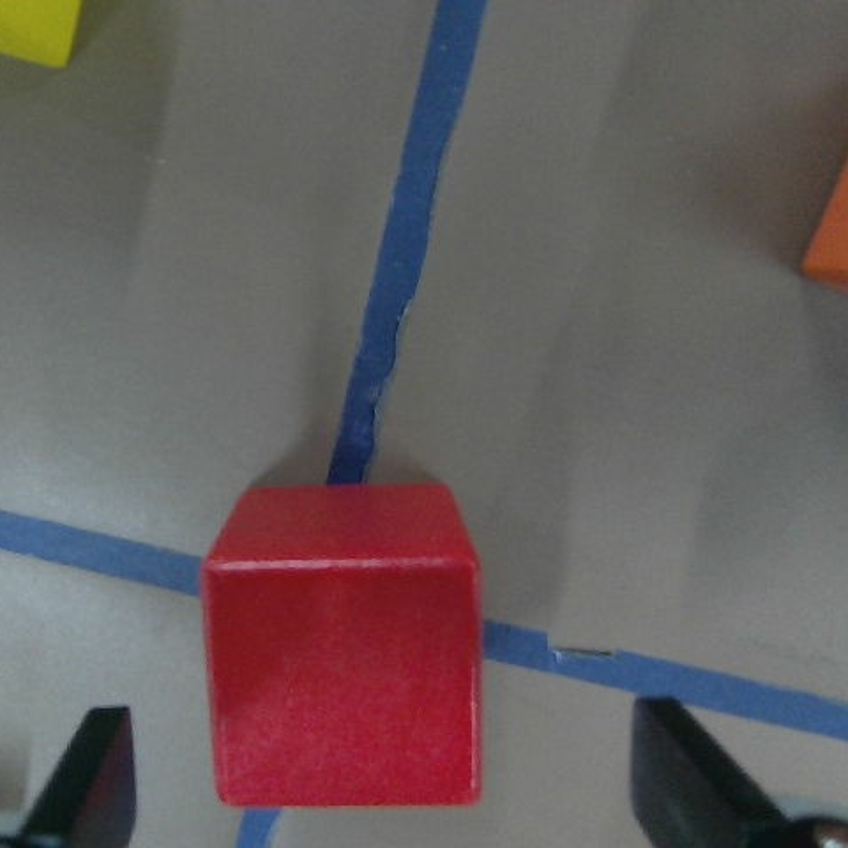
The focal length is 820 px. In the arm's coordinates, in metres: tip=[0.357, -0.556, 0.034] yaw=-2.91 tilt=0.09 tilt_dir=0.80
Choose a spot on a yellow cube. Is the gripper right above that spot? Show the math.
Yellow cube: at (32, 30)
Where the gripper would land: (378, 725)
Offset right in the picture ≈ -0.066 m
Offset up in the picture ≈ 0.135 m
Picture right, in the arm's axes = (cos(yaw), sin(yaw)) = (cos(-2.91), sin(-2.91)) = (-0.973, -0.230)
Picture up, in the arm's axes = (-sin(yaw), cos(yaw)) = (0.230, -0.973)
Move = offset right · picture right + offset up · picture up = -0.066 · (-0.973, -0.230) + 0.135 · (0.230, -0.973) = (0.095, -0.116) m
New position = tip + move = (0.357, -0.556) + (0.095, -0.116) = (0.452, -0.672) m
Distance to move = √(0.095² + (-0.116)²) = 0.150 m
Lined up (within 0.02 m)? 0.150 ≥ 0.02, so no
